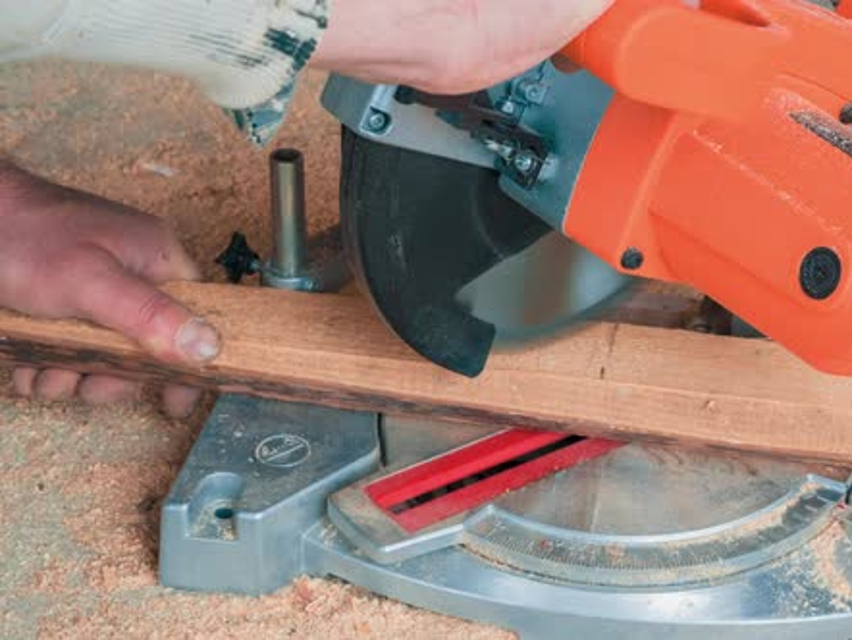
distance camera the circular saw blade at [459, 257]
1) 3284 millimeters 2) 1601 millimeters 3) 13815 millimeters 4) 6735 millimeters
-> 2
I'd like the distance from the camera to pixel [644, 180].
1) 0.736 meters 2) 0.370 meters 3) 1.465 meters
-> 3
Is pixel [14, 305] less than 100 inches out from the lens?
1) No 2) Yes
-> 2
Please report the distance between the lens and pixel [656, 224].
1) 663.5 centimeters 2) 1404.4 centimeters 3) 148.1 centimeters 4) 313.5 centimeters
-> 3
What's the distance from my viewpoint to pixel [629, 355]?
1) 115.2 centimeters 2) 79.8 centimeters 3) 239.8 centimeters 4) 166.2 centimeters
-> 4
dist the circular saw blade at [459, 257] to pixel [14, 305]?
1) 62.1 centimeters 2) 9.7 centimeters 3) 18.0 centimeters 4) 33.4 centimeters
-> 4
